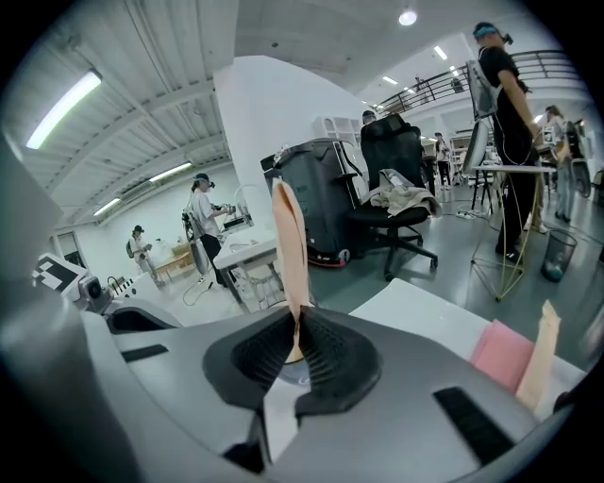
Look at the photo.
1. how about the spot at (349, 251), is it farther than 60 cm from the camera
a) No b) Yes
b
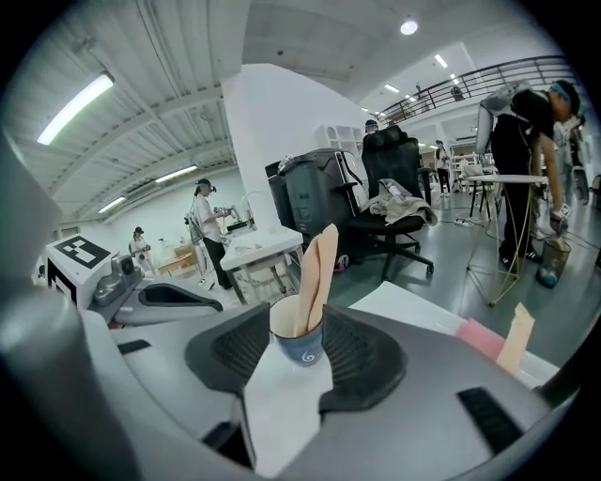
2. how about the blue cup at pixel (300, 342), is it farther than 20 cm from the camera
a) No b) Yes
a
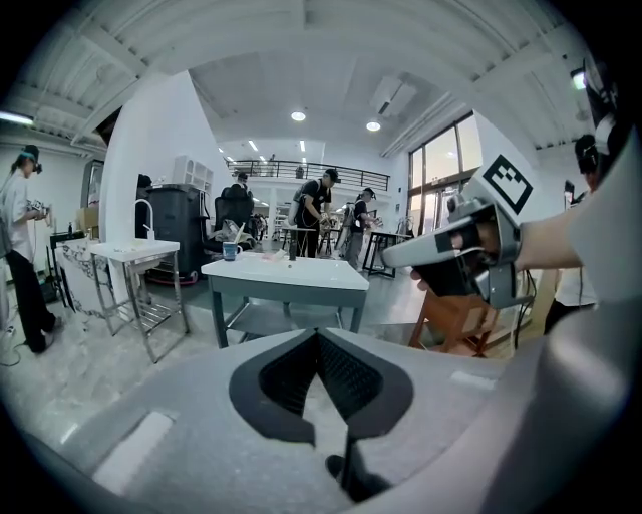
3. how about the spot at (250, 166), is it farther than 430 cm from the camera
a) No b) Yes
b
